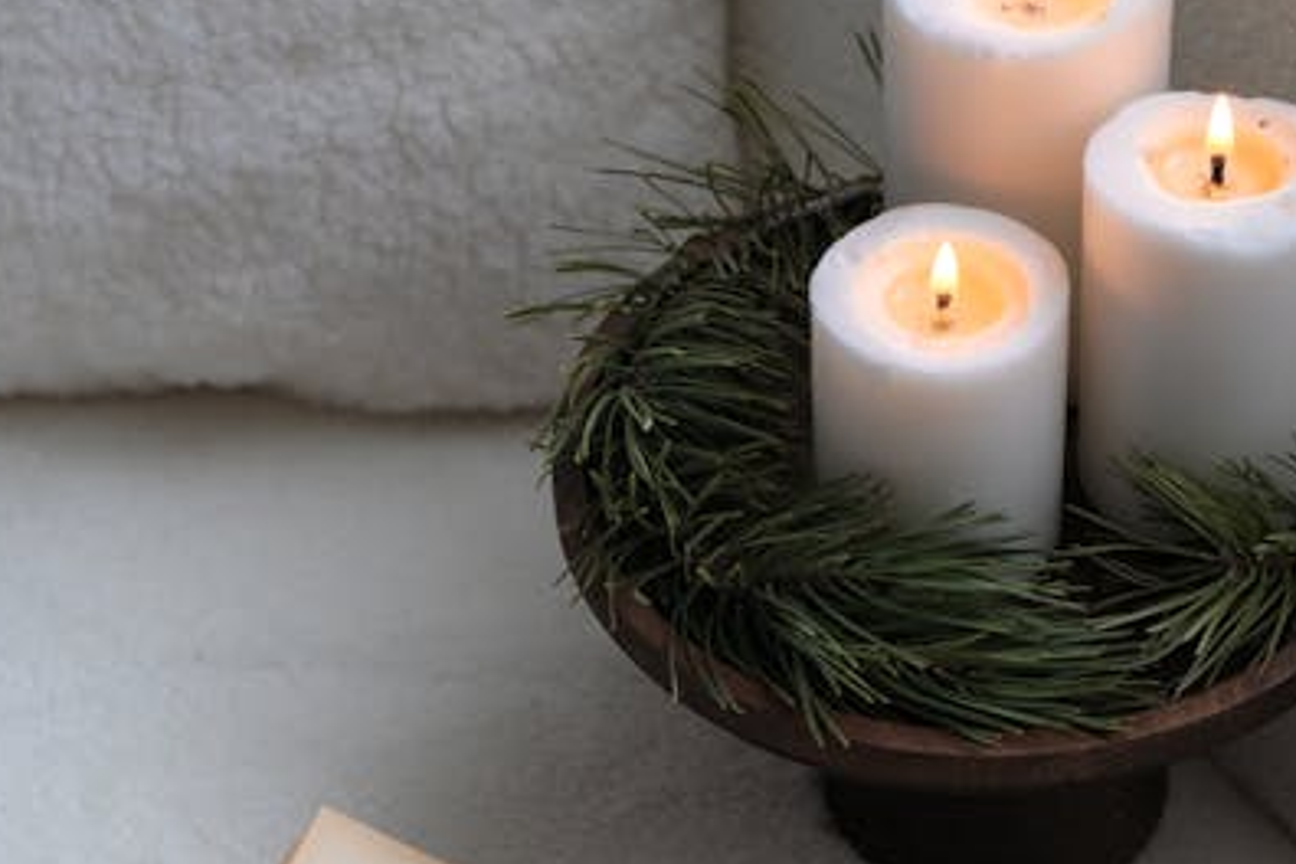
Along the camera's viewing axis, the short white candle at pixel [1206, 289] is 103 centimetres out.
